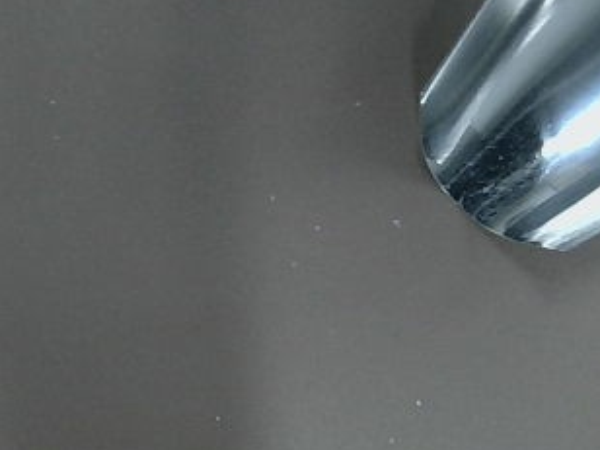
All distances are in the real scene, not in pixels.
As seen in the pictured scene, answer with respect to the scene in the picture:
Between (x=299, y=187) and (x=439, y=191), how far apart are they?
4.8 cm

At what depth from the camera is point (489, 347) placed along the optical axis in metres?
0.306

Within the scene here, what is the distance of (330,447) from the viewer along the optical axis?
30.9cm

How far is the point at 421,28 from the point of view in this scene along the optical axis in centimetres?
30.6

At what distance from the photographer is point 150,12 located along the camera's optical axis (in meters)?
0.310

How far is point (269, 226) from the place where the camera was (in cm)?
30.9

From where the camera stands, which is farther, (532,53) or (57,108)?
(57,108)

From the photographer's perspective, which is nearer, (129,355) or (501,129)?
(501,129)

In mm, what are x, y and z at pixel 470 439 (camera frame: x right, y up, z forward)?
(59, -74, 306)

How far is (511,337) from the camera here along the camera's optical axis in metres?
0.305

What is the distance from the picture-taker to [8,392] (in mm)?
316

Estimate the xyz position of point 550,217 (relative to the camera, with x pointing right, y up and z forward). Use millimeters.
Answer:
(81, 2, 291)

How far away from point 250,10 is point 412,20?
0.180 ft

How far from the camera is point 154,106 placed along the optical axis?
31.1cm

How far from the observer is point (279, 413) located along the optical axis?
31.0 cm

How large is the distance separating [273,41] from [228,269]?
0.079 m

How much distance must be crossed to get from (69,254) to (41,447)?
69mm

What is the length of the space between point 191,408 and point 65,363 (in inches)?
1.85

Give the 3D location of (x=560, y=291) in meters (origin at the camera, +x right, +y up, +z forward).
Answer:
(0.088, -0.023, 0.304)

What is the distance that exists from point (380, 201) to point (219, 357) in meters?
0.078
